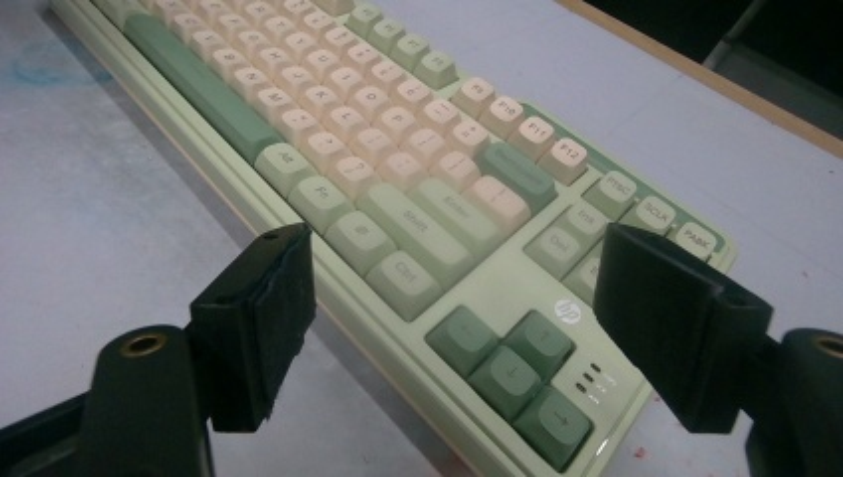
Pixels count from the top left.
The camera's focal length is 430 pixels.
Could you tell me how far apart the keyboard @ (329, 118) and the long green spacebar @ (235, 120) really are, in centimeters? 4.0 centimeters
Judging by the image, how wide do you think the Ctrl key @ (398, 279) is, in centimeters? 2.2 centimeters
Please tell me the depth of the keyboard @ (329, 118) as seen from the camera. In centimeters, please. 19.6 centimeters
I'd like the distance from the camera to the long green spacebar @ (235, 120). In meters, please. 0.185 meters
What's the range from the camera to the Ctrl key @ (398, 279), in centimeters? 15.0 centimeters
